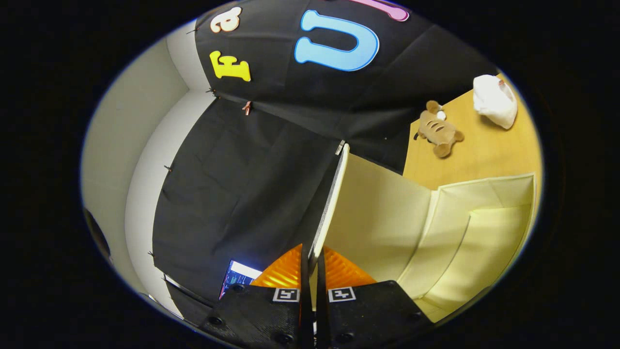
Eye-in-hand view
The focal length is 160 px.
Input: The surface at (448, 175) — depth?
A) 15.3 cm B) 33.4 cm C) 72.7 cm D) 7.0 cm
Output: B) 33.4 cm
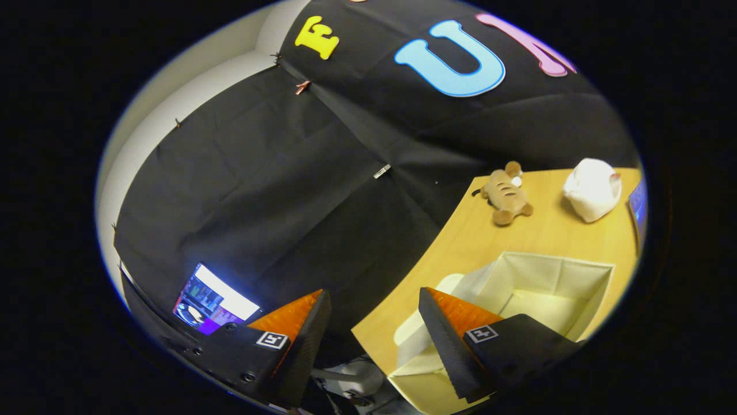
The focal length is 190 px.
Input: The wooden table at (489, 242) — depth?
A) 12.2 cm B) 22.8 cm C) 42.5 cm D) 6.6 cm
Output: C) 42.5 cm
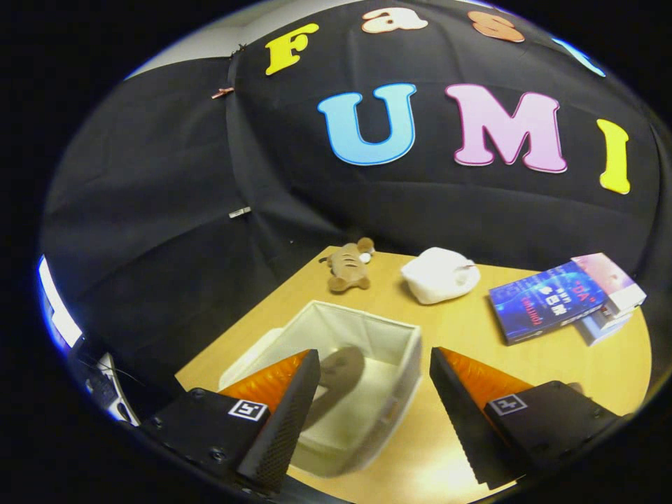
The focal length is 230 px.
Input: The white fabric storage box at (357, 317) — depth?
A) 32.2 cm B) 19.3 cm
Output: A) 32.2 cm
